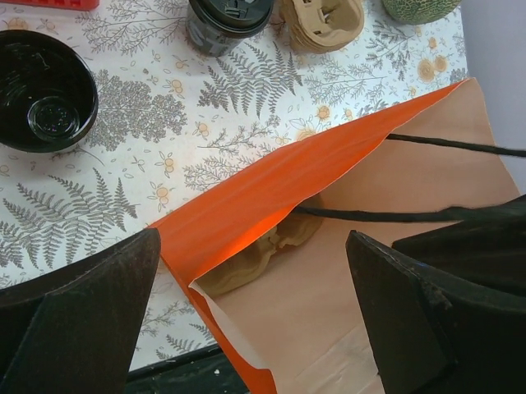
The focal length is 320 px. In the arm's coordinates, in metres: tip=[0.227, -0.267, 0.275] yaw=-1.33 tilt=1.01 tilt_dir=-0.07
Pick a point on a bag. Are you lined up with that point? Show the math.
Bag: pixel (306, 357)
Going straight down, the gripper lands at: (253, 238)
Gap right in the picture ~ 0.062 m
Gap up in the picture ~ -0.084 m
Picture right, in the arm's axes = (cos(yaw), sin(yaw)) = (cos(-1.33), sin(-1.33)) = (0.238, -0.971)
Picture up, in the arm's axes = (-sin(yaw), cos(yaw)) = (0.971, 0.238)
Move = gap right * picture right + gap up * picture up = 0.062 * (0.238, -0.971) + (-0.084) * (0.971, 0.238) = (-0.067, -0.080) m
Goal = tip + move = (0.227, -0.267) + (-0.067, -0.080) = (0.160, -0.347) m
Distance to move = sqrt((-0.067)**2 + (-0.080)**2) = 0.104 m
Lined up (within 0.02 m)? 0.104 >= 0.02, so no
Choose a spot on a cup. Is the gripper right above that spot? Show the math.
Cup: pixel (218, 24)
Going straight down, the gripper lands at: (253, 238)
Gap right in the picture ~ 0.031 m, after correcting for the viewing angle (in raw pixels, the point is left of the landing spot)
Gap up in the picture ~ 0.198 m
Picture right, in the arm's axes = (cos(yaw), sin(yaw)) = (cos(-1.33), sin(-1.33)) = (0.238, -0.971)
Picture up, in the arm's axes = (-sin(yaw), cos(yaw)) = (0.971, 0.238)
Move = gap right * picture right + gap up * picture up = 0.031 * (0.238, -0.971) + 0.198 * (0.971, 0.238) = (0.200, 0.017) m
Goal = tip + move = (0.227, -0.267) + (0.200, 0.017) = (0.427, -0.250) m
Distance to move = sqrt(0.200**2 + 0.017**2) = 0.201 m
Lined up (within 0.02 m)? 0.201 >= 0.02, so no
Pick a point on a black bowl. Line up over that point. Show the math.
Black bowl: pixel (48, 89)
Going straight down, the gripper lands at: (253, 238)
Gap right in the picture ~ -0.117 m
Gap up in the picture ~ 0.135 m
Picture right, in the arm's axes = (cos(yaw), sin(yaw)) = (cos(-1.33), sin(-1.33)) = (0.238, -0.971)
Picture up, in the arm's axes = (-sin(yaw), cos(yaw)) = (0.971, 0.238)
Move = gap right * picture right + gap up * picture up = -0.117 * (0.238, -0.971) + 0.135 * (0.971, 0.238) = (0.103, 0.146) m
Goal = tip + move = (0.227, -0.267) + (0.103, 0.146) = (0.330, -0.121) m
Distance to move = sqrt(0.103**2 + 0.146**2) = 0.179 m
Already lined up (within 0.02 m)? 0.179 >= 0.02, so no
